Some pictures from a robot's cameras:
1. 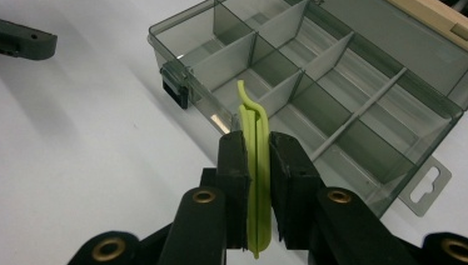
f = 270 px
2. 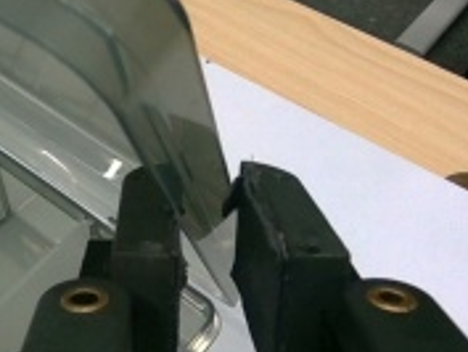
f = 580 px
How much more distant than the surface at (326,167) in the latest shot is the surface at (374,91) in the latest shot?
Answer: From the camera, the surface at (374,91) in the latest shot is more distant than the surface at (326,167) in the latest shot by 6.9 cm.
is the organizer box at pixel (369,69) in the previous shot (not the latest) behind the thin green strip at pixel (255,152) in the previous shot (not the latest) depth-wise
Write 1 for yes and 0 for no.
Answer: 1
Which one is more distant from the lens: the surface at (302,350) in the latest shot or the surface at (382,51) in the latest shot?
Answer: Out of the surface at (302,350) in the latest shot and the surface at (382,51) in the latest shot, the one further from the camera is the surface at (382,51) in the latest shot.
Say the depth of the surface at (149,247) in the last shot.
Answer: The estimated depth of the surface at (149,247) in the last shot from the camera is 7.5 cm.
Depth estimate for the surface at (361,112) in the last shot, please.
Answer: The surface at (361,112) in the last shot appears at a camera distance of 31.6 cm.
